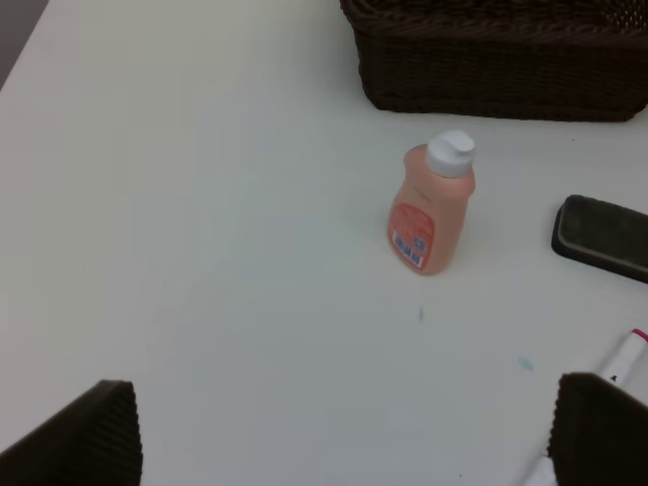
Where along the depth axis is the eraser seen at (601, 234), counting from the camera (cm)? 43.7 centimeters
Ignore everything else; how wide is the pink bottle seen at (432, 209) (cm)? 4.5 centimeters
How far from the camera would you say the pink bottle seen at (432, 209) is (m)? 0.365 meters
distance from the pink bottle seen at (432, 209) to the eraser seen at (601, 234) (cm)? 14.9 centimeters
